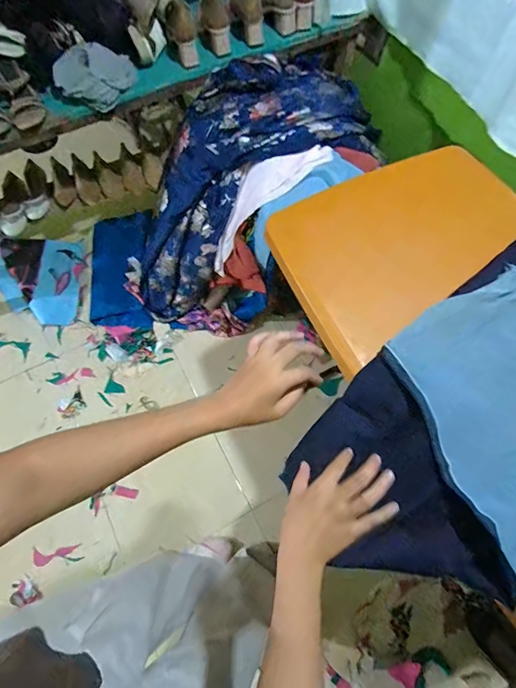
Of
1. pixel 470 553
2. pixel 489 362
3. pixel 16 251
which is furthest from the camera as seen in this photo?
pixel 16 251

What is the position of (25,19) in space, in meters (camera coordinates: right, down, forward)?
(-0.596, -0.831, 0.932)

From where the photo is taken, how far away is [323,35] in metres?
1.042

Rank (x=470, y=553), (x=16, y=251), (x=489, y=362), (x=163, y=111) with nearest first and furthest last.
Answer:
(x=470, y=553), (x=489, y=362), (x=16, y=251), (x=163, y=111)

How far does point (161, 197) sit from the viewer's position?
3.825 feet

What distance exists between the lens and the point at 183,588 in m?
0.865

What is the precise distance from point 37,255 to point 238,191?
1005 mm

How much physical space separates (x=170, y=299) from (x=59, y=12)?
808 mm

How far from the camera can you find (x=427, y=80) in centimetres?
117.0

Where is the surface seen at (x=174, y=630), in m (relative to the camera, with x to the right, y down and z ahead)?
(-0.182, 0.622, 0.789)

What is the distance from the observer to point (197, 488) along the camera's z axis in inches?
44.77

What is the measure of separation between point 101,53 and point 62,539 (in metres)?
1.352

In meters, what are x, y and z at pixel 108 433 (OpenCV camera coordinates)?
(-0.141, 0.084, 0.342)

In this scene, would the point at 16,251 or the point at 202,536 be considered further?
the point at 16,251

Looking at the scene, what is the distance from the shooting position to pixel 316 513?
418 mm

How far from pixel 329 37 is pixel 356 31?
154mm

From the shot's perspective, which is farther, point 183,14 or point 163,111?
point 163,111

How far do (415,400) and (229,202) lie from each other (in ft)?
2.448

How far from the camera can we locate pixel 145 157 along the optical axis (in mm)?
1324

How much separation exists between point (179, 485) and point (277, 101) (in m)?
1.141

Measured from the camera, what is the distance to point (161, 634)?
0.766 m

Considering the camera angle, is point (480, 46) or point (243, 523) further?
point (243, 523)

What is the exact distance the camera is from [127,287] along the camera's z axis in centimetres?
139.1
